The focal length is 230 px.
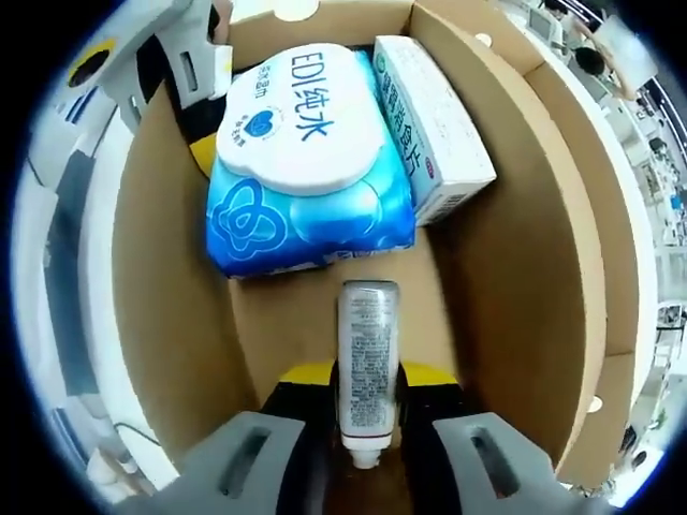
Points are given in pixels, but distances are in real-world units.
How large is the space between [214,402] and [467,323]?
0.147m

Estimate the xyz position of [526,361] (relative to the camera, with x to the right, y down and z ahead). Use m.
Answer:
(0.077, 0.045, 0.075)

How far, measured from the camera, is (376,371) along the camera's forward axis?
9.8 cm

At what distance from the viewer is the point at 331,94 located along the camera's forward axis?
0.265ft

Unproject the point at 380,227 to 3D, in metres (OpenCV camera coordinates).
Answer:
(0.009, -0.013, 0.090)

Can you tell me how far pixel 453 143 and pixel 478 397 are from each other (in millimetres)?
147

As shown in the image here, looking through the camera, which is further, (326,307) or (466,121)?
(326,307)

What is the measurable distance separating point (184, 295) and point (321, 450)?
8.7cm

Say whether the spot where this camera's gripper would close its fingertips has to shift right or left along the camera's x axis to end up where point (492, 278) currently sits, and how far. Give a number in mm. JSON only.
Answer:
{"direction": "right", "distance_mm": 54}

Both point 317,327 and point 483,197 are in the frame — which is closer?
point 483,197

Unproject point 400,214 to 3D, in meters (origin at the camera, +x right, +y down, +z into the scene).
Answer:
(0.017, -0.019, 0.089)

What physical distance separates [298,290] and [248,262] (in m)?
0.045

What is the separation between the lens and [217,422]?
72 millimetres

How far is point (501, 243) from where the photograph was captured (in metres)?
0.087

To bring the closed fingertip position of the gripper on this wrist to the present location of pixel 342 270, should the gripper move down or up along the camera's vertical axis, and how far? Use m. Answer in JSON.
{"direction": "up", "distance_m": 0.050}

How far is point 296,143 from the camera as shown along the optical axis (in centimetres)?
7.7

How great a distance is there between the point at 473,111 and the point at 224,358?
0.588 ft

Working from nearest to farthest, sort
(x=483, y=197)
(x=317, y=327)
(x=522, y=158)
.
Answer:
(x=522, y=158) → (x=483, y=197) → (x=317, y=327)

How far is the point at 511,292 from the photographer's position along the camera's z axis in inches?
3.34

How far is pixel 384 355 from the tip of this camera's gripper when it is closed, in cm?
3.1

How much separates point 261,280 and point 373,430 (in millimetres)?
107

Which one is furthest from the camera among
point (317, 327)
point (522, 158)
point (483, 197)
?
point (317, 327)

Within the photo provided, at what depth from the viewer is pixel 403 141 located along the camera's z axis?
100 millimetres

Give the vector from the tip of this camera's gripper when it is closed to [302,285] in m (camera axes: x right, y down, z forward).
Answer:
(-0.044, -0.041, 0.002)

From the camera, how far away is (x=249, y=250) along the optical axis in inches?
3.39

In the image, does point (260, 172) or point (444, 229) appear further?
point (444, 229)

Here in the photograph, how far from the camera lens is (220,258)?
0.086 meters
